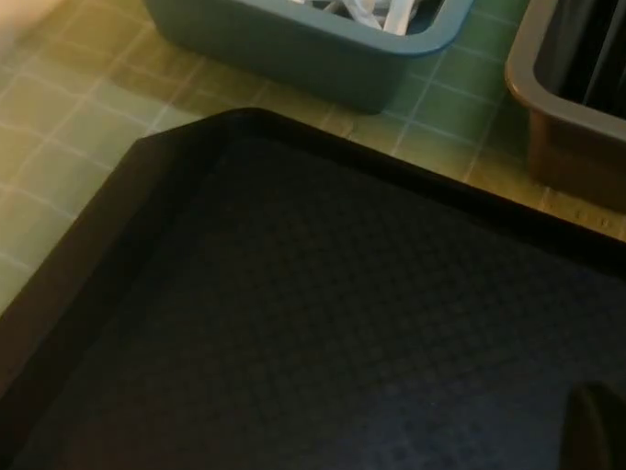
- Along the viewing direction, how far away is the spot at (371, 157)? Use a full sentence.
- The picture puts the spot at (371, 157) at a depth of 51.5 centimeters.
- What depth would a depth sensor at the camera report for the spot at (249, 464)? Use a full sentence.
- The z-distance from the camera to the spot at (249, 464) is 41.2 centimeters.
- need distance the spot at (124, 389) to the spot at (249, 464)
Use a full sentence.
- A string stretched from the spot at (124, 389) to the spot at (249, 464) would measure 7.5 centimeters.
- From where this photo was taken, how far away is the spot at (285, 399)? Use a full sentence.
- The range from the camera to the spot at (285, 399) is 43.3 centimeters.
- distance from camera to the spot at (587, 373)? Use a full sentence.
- The spot at (587, 373) has a depth from the camera of 45.3 centimeters.
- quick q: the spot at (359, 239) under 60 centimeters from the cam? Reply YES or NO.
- YES
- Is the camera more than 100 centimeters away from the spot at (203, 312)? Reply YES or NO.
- NO
